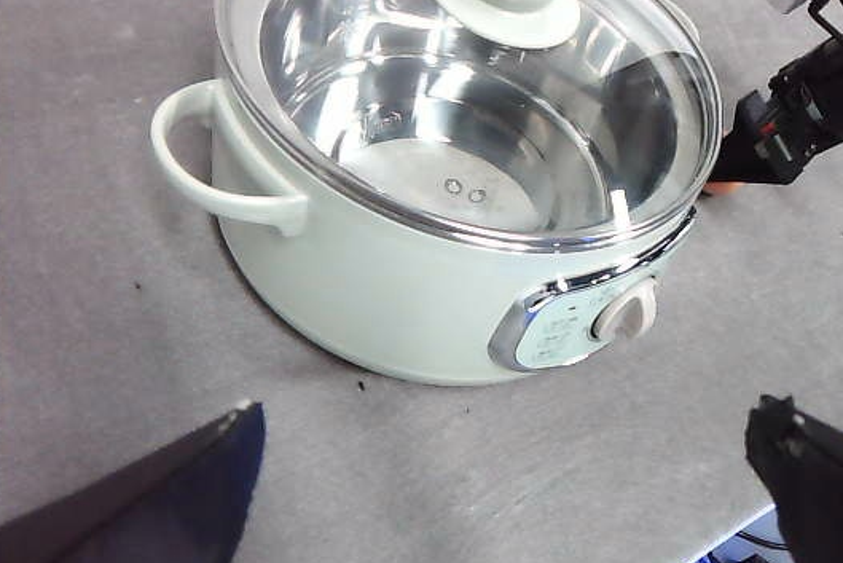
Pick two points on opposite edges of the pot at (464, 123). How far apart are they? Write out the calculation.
True size ≈ 21.5 cm
Edge pixels: (219, 33), (677, 246)
Size in the image = √((677 − 219)² + (246 − 33)²) = 505 px
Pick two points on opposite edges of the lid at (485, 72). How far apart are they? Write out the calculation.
True size ≈ 23.8 cm
Edge pixels: (217, 8), (720, 129)
Size in the image = √((720 − 217)² + (129 − 8)²) = 517 px
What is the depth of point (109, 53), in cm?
45.2
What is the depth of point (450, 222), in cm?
27.2
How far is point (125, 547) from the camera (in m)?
0.090
